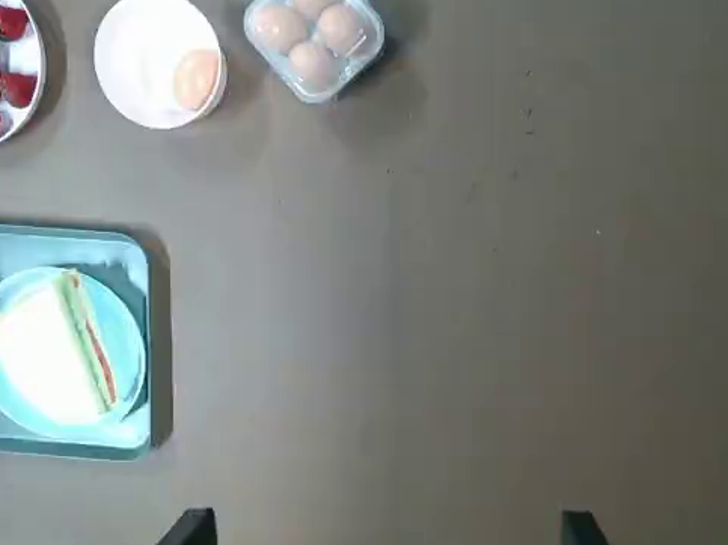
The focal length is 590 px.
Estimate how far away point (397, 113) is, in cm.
56.6
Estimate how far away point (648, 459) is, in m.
0.619
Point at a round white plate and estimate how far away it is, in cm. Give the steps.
Location: (149, 29)
Endpoints: (98, 79), (218, 39)
Size in the image = sqrt((218 - 98)^2 + (79 - 39)^2) = 126 px
Actual size ≈ 12.0 cm
Distance from the camera = focal length * actual size / size in the image = 590 * 12.0 / 126 = 56.2 cm
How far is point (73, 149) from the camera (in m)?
0.587
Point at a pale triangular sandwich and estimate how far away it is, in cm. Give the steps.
Location: (42, 341)
Endpoints: (19, 301), (102, 416)
Size in the image = sqrt((102 - 19)^2 + (416 - 301)^2) = 142 px
Actual size ≈ 13.8 cm
Distance from the camera = focal length * actual size / size in the image = 590 * 13.8 / 142 = 57.3 cm
